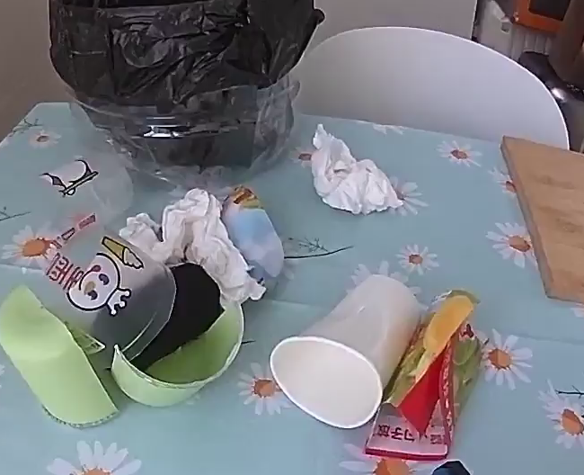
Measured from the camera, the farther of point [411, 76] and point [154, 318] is point [411, 76].
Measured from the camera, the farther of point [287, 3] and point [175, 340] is point [287, 3].
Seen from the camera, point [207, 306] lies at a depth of 13.8 in.
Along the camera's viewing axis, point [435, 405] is 12.8 in out.
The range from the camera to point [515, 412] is 14.1 in.
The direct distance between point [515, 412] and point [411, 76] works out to 20.5 in.
